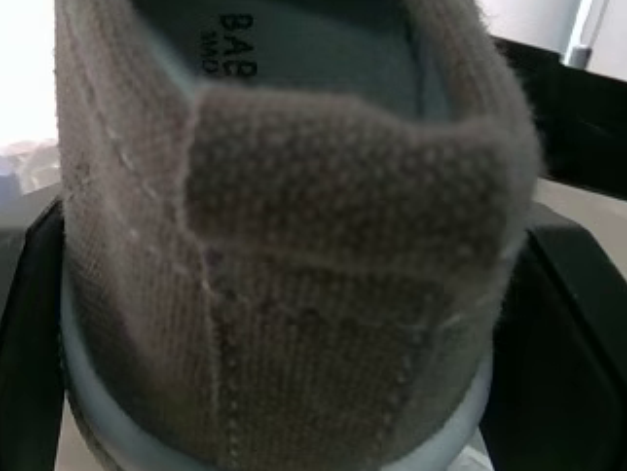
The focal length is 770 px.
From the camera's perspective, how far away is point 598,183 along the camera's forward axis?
160 millimetres

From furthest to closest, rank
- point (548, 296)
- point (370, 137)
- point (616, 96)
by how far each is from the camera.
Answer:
point (616, 96) → point (548, 296) → point (370, 137)

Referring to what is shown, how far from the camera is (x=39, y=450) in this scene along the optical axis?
0.075m

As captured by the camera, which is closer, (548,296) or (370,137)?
(370,137)

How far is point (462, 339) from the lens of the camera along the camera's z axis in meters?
0.066

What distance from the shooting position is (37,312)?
7.4 cm

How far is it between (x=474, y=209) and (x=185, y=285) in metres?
0.022

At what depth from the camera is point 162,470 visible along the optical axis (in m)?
0.072

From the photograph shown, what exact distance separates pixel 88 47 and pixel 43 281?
0.089 ft

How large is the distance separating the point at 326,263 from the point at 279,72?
0.029 metres

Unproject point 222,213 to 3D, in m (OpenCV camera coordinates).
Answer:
(-0.006, -0.002, 0.053)

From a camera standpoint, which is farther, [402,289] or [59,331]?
[59,331]

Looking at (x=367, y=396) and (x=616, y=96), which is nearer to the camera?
(x=367, y=396)

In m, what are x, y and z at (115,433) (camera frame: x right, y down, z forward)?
(-0.019, 0.019, 0.074)

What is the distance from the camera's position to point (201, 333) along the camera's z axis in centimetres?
6.1

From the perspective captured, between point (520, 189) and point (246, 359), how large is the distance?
24mm

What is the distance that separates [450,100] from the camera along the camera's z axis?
0.067 m

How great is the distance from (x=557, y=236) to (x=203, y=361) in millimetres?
41

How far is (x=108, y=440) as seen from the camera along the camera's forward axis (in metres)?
0.074

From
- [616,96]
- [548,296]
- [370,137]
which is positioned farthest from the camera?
[616,96]

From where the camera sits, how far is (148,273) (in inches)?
2.37

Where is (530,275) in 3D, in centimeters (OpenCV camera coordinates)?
(2.1, 0.4, 8.0)
